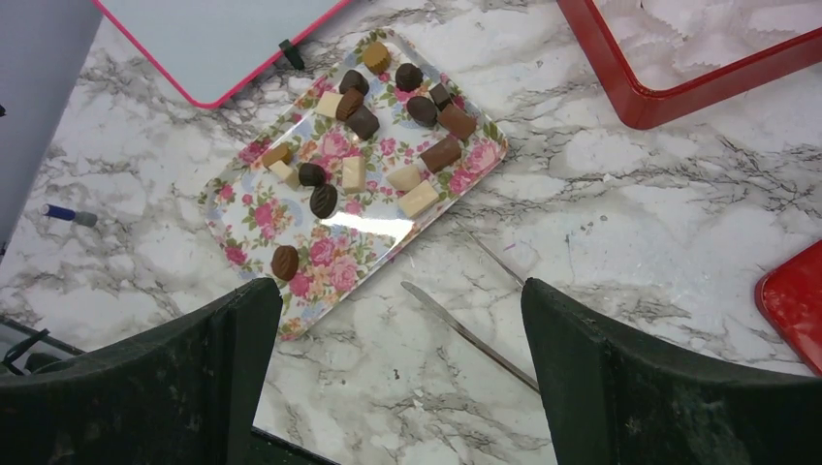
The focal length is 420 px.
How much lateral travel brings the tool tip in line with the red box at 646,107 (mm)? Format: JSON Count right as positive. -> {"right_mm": 192}
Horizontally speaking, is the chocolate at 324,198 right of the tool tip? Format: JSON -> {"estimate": false}
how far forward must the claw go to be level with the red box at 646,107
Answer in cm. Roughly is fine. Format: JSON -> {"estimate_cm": 21}
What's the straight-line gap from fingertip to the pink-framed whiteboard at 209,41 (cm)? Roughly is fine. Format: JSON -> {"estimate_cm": 44}
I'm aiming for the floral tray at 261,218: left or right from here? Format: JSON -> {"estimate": "left"}
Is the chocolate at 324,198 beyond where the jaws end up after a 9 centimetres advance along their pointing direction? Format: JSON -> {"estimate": true}
